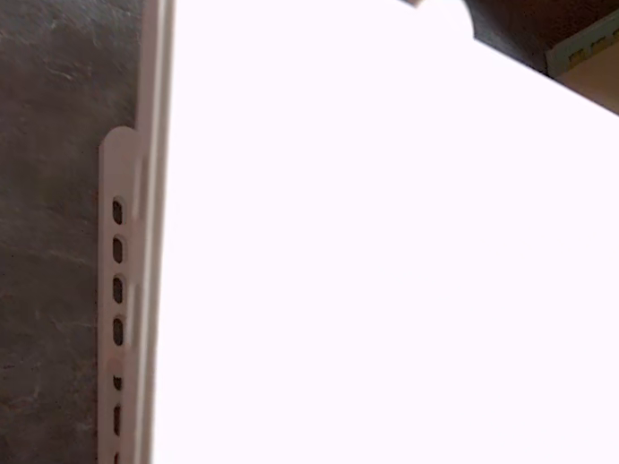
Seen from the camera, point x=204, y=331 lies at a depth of 0.07 meters.
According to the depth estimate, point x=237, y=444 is 0.08 meters from the camera.
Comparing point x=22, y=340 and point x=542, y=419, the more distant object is point x=22, y=340.
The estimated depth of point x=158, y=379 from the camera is 0.07 meters.
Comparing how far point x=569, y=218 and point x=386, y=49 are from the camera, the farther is point x=569, y=218.
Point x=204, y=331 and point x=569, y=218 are 0.10 meters apart.
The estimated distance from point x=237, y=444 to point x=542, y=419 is 0.08 meters.
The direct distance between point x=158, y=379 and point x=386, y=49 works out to 0.06 meters.
